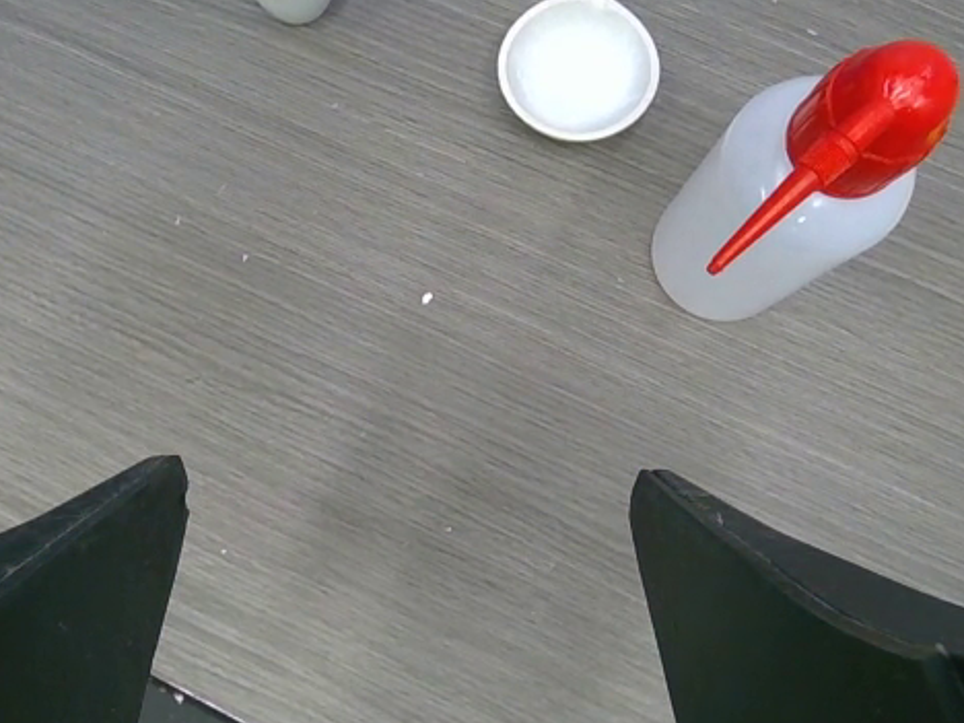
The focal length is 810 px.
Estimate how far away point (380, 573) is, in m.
0.330
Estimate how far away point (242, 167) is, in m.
0.353
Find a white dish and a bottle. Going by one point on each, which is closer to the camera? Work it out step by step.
White dish: at (577, 56), depth ≈ 33.9 cm
Bottle: at (808, 180), depth ≈ 19.9 cm
Compare the depths: 19.9 < 33.9
Closer: bottle
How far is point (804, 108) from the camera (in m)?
0.220
